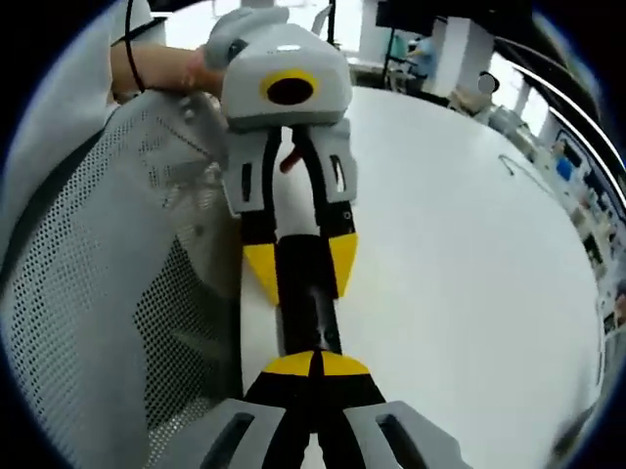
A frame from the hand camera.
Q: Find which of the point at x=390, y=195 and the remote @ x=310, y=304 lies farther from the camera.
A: The point at x=390, y=195.
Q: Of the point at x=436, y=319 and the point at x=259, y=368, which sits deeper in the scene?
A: My answer is the point at x=436, y=319.
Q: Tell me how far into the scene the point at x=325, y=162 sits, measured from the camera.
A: I'd say 129 millimetres.
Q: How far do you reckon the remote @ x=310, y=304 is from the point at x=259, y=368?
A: Estimated: 63 millimetres.
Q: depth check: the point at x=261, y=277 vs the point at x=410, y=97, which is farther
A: the point at x=410, y=97
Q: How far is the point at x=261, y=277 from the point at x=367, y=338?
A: Best guess: 92 millimetres.
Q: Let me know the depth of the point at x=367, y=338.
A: Depth: 146 millimetres.
